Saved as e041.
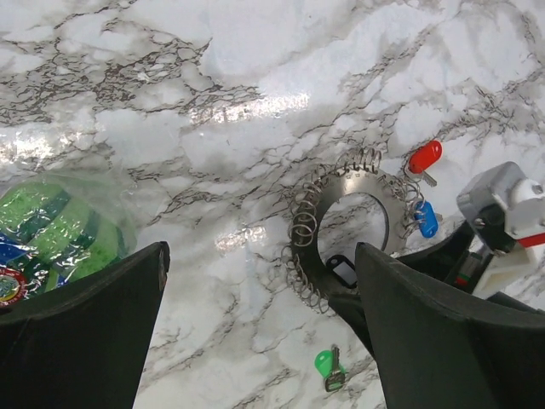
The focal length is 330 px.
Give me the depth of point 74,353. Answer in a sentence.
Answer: Seen from the camera, point 74,353 lies at a depth of 3.2 in.
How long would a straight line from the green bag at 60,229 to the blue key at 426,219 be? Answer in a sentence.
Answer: The green bag at 60,229 and the blue key at 426,219 sit about 13.4 in from each other.
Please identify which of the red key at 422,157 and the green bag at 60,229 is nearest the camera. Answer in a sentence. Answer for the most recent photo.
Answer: Between the red key at 422,157 and the green bag at 60,229, the one closer to the camera is the green bag.
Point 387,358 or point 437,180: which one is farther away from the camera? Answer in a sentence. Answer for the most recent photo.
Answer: Of point 387,358 and point 437,180, the more distant from the viewpoint is point 437,180.
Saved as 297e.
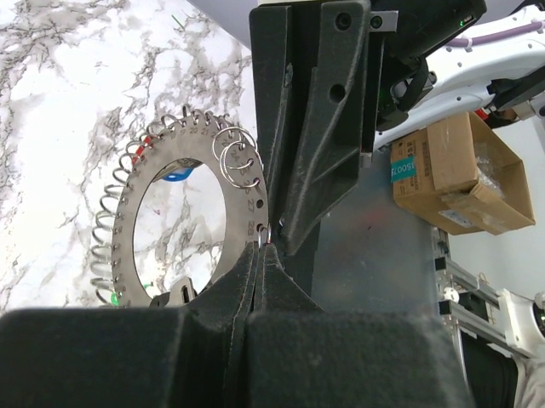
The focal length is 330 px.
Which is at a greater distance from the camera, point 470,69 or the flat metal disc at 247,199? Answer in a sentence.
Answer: Of point 470,69 and the flat metal disc at 247,199, the one sitting further away is point 470,69.
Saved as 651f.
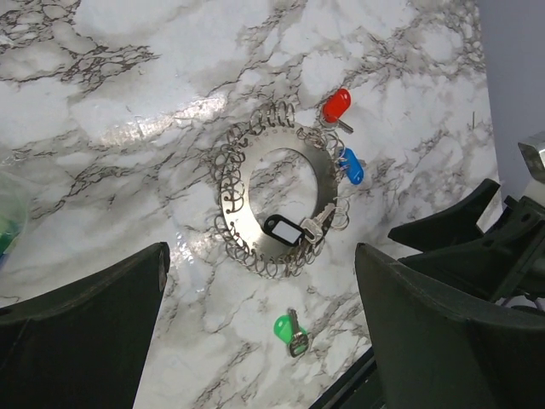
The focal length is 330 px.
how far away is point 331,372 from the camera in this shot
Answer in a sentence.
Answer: Point 331,372 sits 15.1 in from the camera.
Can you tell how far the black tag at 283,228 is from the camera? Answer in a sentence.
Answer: The black tag at 283,228 sits 12.6 in from the camera.
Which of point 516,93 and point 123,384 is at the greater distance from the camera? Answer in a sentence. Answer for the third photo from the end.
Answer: For point 516,93 versus point 123,384, the deeper object is point 516,93.
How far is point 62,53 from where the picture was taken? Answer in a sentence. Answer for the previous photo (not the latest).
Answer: Point 62,53 appears at a camera distance of 16.7 in.
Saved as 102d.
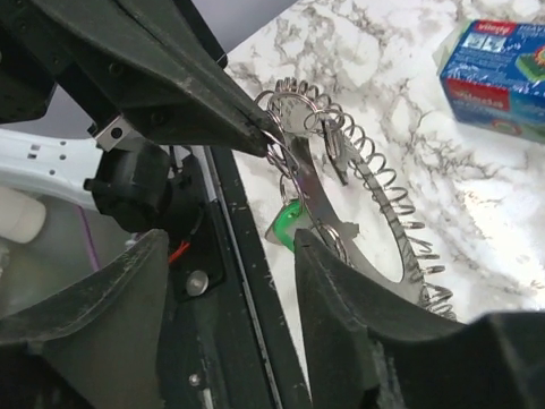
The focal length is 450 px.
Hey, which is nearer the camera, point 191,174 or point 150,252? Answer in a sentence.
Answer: When point 191,174 and point 150,252 are compared by distance to the camera, the closer is point 150,252.
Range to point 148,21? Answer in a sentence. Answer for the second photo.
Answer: The distance from the camera to point 148,21 comes out to 21.0 in.
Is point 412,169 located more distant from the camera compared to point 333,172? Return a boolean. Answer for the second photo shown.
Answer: true
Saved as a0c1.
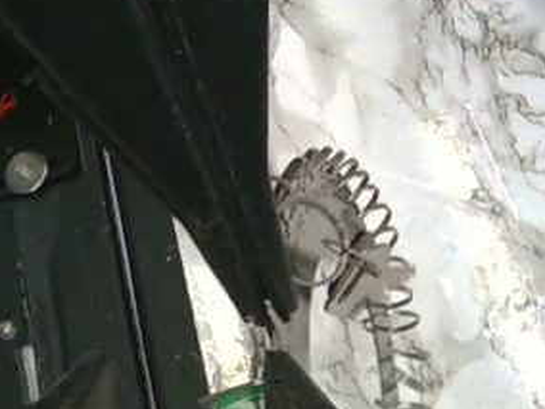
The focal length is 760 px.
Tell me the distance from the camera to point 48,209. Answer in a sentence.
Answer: Relative to the camera, point 48,209 sits at a depth of 18.3 in.
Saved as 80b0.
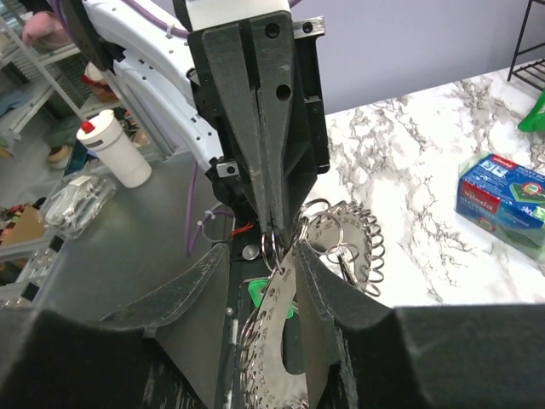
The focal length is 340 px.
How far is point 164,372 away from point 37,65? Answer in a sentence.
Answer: As the crow flies, point 164,372 to point 37,65 is 102.7 in.
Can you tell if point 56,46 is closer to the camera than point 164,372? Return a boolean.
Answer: false
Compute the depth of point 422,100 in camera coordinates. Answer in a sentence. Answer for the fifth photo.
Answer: Along the camera's viewing axis, point 422,100 is 17.0 in out.
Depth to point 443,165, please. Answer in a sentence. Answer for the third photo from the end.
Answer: Judging by eye, point 443,165 is 16.5 in from the camera.
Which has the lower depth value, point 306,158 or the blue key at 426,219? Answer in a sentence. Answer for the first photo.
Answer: For point 306,158 versus the blue key at 426,219, closer to the camera is point 306,158.
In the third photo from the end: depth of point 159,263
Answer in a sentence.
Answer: In camera coordinates, point 159,263 has a depth of 5.1 in.
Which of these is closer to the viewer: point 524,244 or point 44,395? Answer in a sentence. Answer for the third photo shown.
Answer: Out of point 524,244 and point 44,395, closest to the camera is point 44,395.
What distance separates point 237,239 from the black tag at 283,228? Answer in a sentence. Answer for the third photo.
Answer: The 3D distance between point 237,239 and the black tag at 283,228 comes to 1.8 in.
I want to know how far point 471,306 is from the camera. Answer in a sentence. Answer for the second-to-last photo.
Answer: Looking through the camera, point 471,306 is about 15.1 in away.
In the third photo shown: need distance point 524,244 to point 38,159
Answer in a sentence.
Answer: The segment joining point 524,244 and point 38,159 has a length of 14.1 in.
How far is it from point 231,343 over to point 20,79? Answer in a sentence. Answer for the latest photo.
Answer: Going straight from point 231,343 to point 20,79 covers 114.2 in.
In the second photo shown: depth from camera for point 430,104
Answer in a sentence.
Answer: Point 430,104 lies at roughly 17.1 in from the camera.
